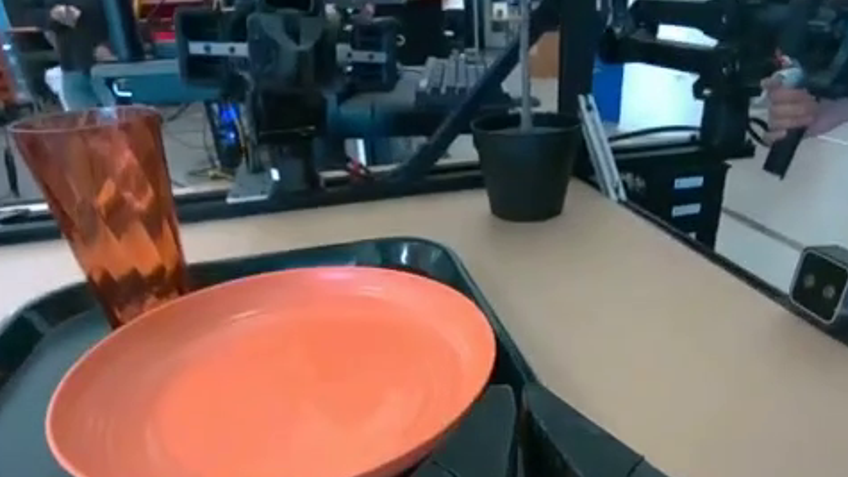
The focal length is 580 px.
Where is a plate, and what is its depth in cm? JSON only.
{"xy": [275, 411], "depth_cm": 35.3}
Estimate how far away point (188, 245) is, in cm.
61.3
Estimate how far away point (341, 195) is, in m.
0.711
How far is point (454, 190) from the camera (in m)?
0.747
